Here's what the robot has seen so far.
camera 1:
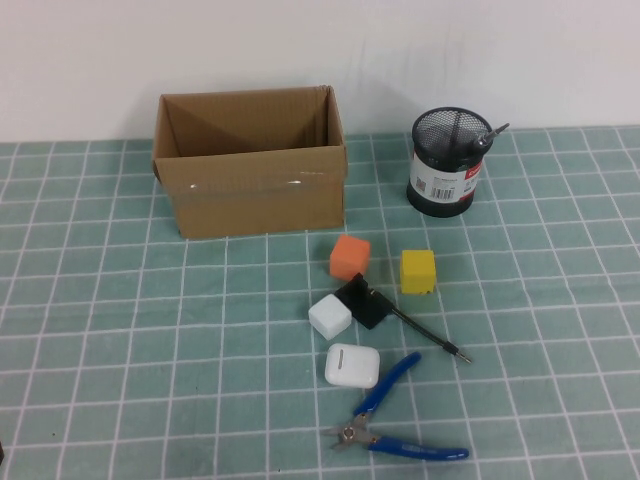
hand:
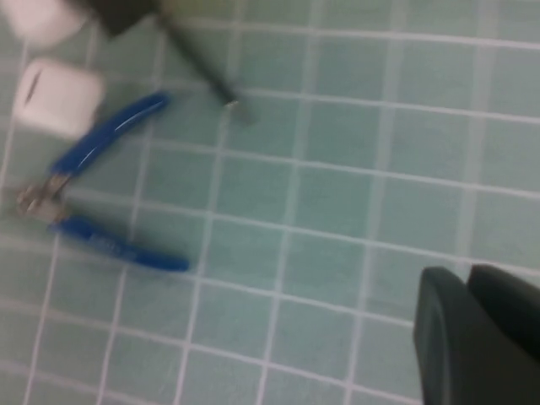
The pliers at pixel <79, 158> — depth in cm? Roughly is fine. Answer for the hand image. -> The depth is 32 centimeters.
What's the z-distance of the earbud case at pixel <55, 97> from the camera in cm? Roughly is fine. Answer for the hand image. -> Somewhere near 32 centimeters.
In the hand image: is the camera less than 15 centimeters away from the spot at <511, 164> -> no
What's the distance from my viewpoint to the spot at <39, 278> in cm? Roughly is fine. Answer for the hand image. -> It's about 32 centimeters away.
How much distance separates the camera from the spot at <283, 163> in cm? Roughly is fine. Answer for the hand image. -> It's about 31 centimeters away.
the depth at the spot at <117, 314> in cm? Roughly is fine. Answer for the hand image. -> Depth: 31 centimeters.
